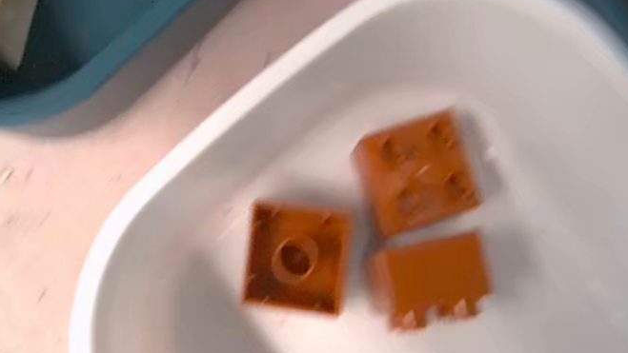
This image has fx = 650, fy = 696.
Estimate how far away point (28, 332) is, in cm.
23.2
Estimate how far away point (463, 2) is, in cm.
17.1
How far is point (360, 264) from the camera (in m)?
0.227
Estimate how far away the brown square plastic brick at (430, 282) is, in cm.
19.1
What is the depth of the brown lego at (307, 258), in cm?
20.8
